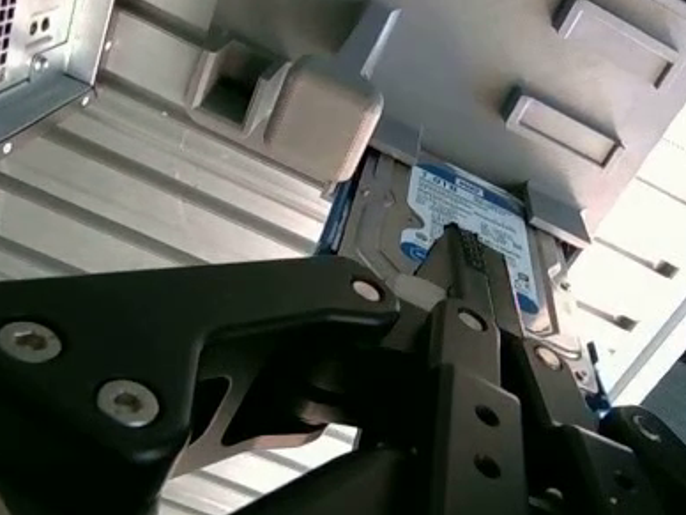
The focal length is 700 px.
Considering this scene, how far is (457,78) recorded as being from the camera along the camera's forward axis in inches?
13.07

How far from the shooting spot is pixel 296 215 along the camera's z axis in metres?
0.384

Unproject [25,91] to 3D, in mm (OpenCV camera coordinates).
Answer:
(-135, -70, 320)

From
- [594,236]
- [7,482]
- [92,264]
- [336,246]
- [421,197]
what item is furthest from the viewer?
[92,264]

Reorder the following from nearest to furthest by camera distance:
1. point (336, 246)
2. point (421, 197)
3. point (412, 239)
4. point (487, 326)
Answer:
point (487, 326) < point (336, 246) < point (412, 239) < point (421, 197)

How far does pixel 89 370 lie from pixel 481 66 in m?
0.285

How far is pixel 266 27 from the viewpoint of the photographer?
336 mm

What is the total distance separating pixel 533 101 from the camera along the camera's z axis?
323 millimetres

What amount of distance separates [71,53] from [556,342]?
10.24 inches

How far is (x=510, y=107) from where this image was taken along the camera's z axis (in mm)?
327

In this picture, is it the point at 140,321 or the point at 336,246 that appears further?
the point at 336,246

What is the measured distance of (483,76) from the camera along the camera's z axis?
32.9cm

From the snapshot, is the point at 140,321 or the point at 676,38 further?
the point at 676,38

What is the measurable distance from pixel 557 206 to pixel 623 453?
265mm

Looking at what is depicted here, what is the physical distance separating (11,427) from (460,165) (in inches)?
11.82

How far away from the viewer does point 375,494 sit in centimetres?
7.9

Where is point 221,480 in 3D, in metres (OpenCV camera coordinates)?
(-0.083, 0.154, 0.482)

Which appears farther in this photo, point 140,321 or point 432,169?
point 432,169

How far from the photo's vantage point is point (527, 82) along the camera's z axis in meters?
0.327

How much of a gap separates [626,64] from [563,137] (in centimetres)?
4.2

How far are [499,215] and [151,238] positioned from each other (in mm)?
196

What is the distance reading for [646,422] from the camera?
11.1cm

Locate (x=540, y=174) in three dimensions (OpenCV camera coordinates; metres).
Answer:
(0.099, -0.041, 0.346)
